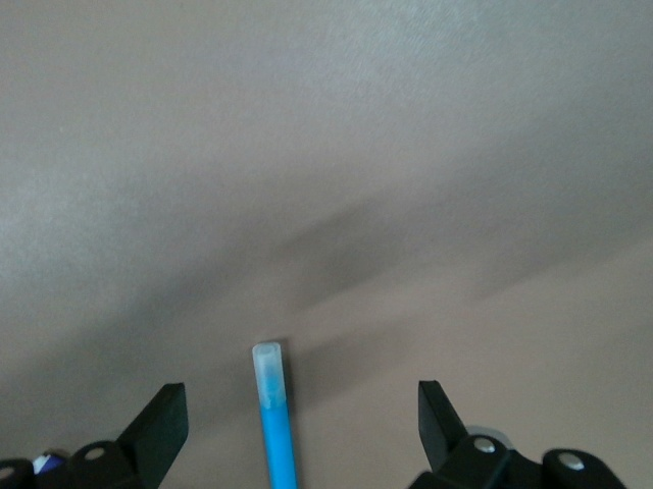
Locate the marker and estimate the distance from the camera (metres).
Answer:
(275, 418), 0.227 metres

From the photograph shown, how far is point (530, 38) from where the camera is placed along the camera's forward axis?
0.605ft

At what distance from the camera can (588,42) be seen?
18.6cm

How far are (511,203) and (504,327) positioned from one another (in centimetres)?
7.4

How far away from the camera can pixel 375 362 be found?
23.2cm

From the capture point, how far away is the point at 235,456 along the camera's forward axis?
247mm

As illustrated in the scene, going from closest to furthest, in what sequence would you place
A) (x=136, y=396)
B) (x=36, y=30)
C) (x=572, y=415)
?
(x=36, y=30) → (x=136, y=396) → (x=572, y=415)

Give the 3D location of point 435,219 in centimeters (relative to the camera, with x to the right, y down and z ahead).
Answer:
(5.6, -1.4, 20.8)

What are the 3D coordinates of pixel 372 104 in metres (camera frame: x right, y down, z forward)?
(0.021, -0.068, 0.189)

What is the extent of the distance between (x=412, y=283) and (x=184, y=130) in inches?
5.56

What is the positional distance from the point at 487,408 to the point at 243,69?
0.238 m

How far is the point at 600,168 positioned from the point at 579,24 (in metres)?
0.071

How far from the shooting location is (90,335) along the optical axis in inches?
8.53

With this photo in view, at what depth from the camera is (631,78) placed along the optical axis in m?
0.192

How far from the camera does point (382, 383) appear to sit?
23.6 centimetres

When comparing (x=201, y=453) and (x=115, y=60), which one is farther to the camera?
(x=201, y=453)

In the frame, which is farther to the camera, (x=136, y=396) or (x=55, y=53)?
(x=136, y=396)

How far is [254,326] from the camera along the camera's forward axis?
0.220 m
